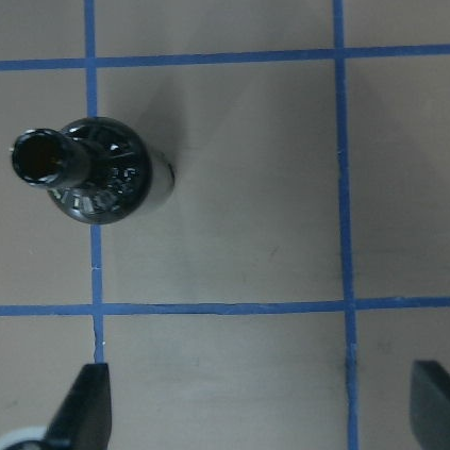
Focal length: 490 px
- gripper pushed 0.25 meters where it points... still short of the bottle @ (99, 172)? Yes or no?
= No.
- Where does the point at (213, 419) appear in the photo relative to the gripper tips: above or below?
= Below.
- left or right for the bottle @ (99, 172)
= left
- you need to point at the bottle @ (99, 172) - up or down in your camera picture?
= up
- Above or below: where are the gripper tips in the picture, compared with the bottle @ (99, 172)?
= Below.
